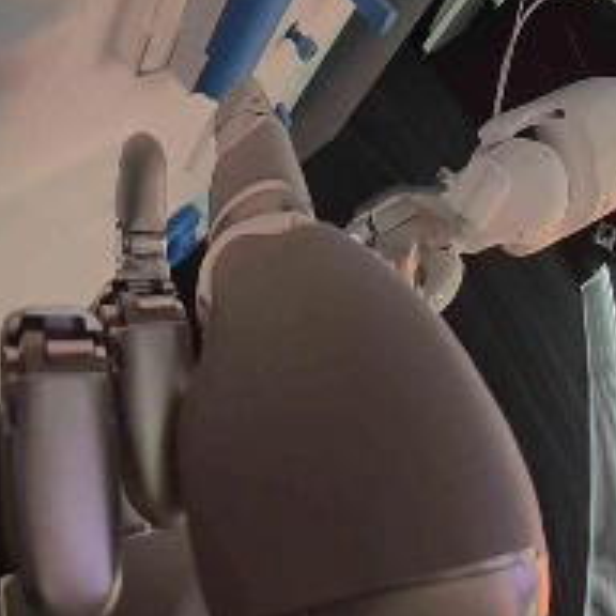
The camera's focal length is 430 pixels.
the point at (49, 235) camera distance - 19 centimetres.
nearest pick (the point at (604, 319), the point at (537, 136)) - The point at (537, 136).
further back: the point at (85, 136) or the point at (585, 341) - The point at (585, 341).
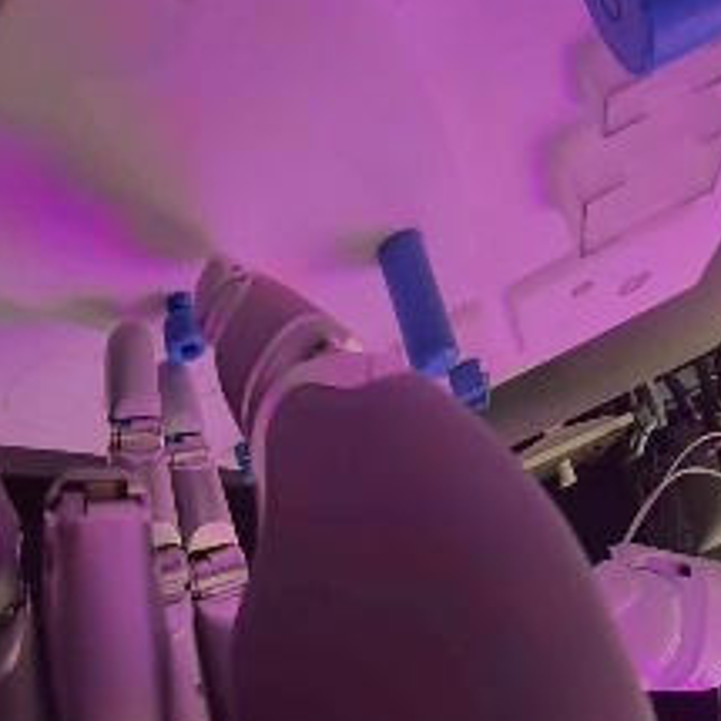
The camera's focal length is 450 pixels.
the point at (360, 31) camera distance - 10 centimetres.
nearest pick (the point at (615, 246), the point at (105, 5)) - The point at (105, 5).
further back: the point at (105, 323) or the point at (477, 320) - The point at (477, 320).
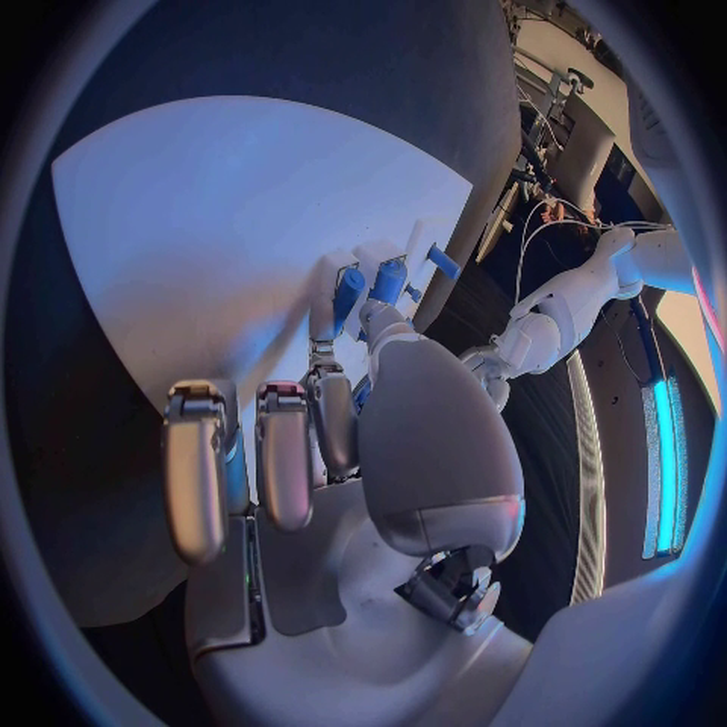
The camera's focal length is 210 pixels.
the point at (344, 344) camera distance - 21 centimetres.
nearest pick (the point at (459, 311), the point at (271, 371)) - The point at (271, 371).
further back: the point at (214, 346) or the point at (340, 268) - The point at (340, 268).
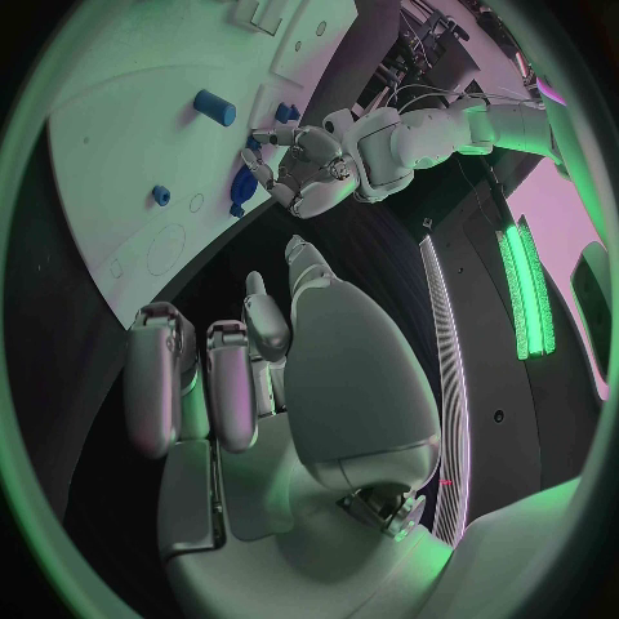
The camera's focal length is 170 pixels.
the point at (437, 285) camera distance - 214 centimetres.
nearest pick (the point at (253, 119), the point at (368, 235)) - The point at (253, 119).
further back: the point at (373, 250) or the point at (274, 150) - The point at (373, 250).
